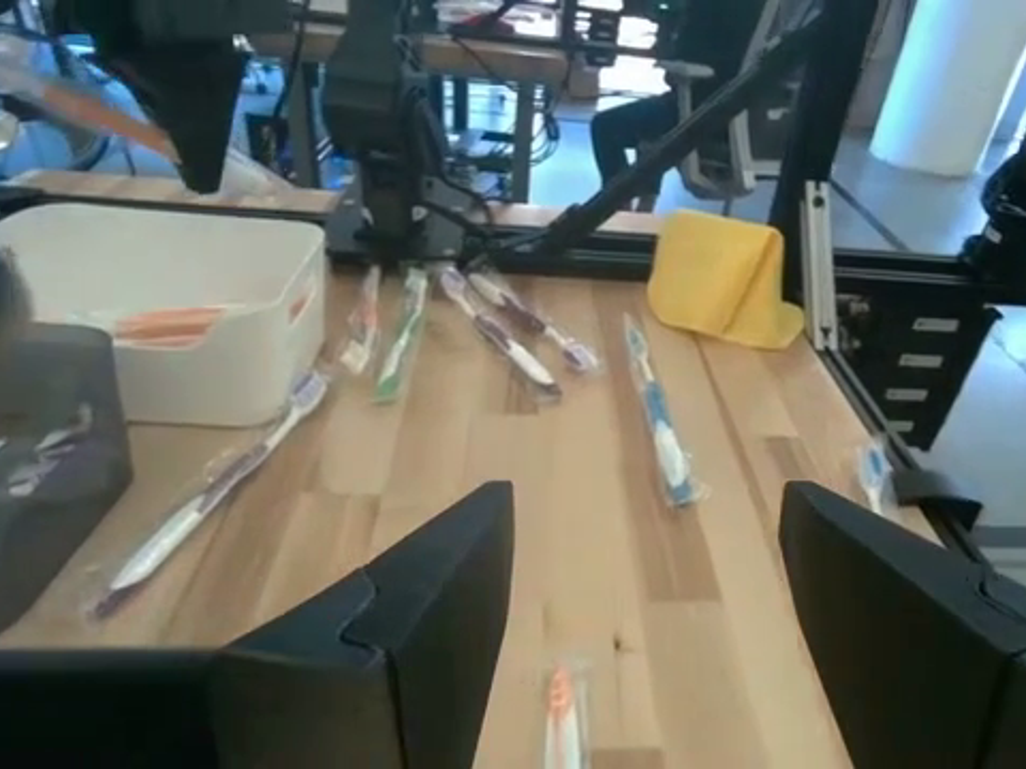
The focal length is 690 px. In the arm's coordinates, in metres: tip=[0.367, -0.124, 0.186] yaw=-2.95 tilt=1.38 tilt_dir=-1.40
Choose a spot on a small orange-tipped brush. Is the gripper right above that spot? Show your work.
Small orange-tipped brush: at (563, 705)
Where the gripper would land: below the image
Offset right in the image ≈ -0.006 m
Offset up in the image ≈ 0.097 m
Image right, in the arm's axes = (cos(yaw), sin(yaw)) = (cos(-2.95), sin(-2.95)) = (-0.982, -0.190)
Image up, in the arm's axes = (-sin(yaw), cos(yaw)) = (0.190, -0.982)
Move = offset right × image right + offset up × image up = -0.006 × (-0.982, -0.190) + 0.097 × (0.190, -0.982) = (0.024, -0.094) m
Goal = tip + move = (0.367, -0.124) + (0.024, -0.094) = (0.391, -0.218) m
Length of the move = √(0.024² + (-0.094)²) = 0.097 m
Lined up (within 0.02 m)? 0.097 ≥ 0.02, so no
